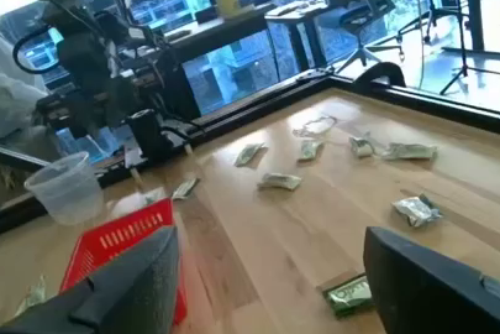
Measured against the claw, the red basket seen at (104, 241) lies left.
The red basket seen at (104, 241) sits 17.8 inches from the camera.
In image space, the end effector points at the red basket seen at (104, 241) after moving down.
